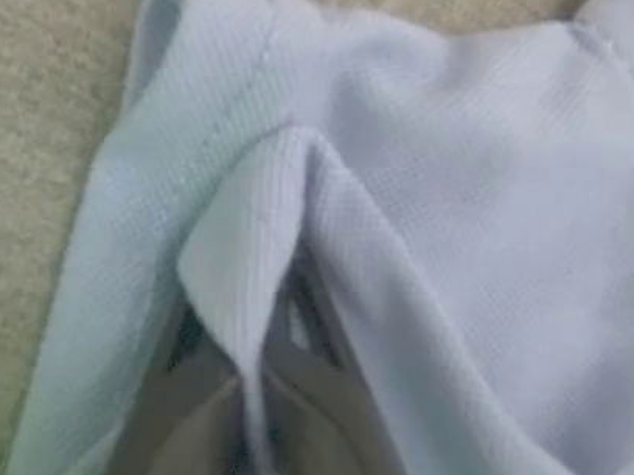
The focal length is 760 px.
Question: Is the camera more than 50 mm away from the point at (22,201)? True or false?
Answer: True

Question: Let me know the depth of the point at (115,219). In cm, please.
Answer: 9.7 cm

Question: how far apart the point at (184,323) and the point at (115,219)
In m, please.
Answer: 0.017 m

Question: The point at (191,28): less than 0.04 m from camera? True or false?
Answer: False

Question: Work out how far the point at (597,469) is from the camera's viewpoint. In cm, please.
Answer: 13.5 cm

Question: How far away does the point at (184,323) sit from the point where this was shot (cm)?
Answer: 9.2 cm

